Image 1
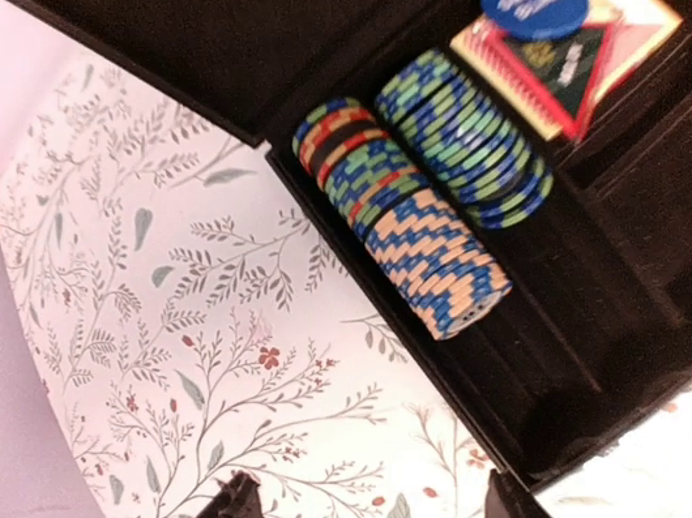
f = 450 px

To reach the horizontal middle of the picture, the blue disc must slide left.
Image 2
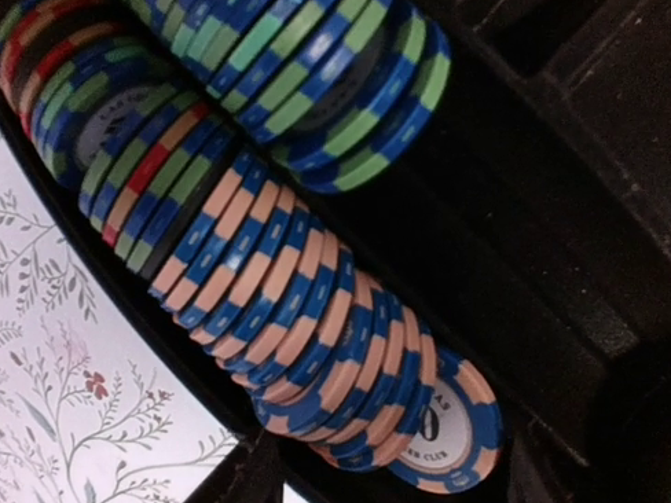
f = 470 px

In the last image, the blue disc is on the right.
